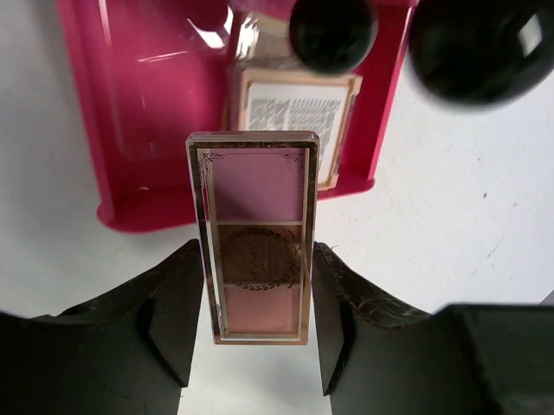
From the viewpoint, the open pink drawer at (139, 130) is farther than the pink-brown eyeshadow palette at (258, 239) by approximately 5cm.
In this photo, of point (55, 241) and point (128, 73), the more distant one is point (55, 241).
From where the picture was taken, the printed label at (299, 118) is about 18cm away.
